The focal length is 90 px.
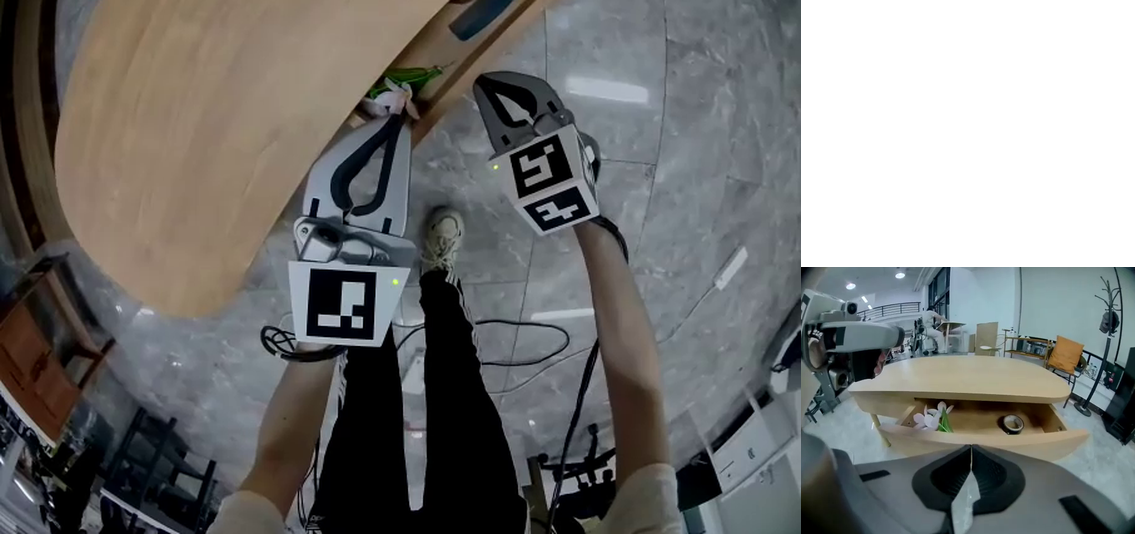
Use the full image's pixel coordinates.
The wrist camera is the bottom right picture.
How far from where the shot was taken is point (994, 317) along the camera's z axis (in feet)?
4.874

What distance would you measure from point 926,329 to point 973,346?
4.225ft

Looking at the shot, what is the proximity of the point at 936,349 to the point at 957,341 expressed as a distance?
2.191 ft

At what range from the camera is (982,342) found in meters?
1.937

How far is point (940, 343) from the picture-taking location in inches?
82.65

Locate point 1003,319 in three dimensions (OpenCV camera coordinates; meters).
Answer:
(0.680, -1.556, 1.372)

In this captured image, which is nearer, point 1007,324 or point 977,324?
point 1007,324

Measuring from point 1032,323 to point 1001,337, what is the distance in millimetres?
656

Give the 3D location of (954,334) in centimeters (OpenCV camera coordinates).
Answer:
(-35.6, -163.3, 200.9)

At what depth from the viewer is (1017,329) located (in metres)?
1.382

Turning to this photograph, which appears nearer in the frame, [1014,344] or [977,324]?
[1014,344]

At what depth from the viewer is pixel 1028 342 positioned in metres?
1.434

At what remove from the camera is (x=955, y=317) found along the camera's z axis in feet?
7.691

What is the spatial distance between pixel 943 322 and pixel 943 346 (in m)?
0.616

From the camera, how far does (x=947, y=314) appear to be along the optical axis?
288.1 centimetres

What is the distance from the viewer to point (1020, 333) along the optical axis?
140.6 centimetres
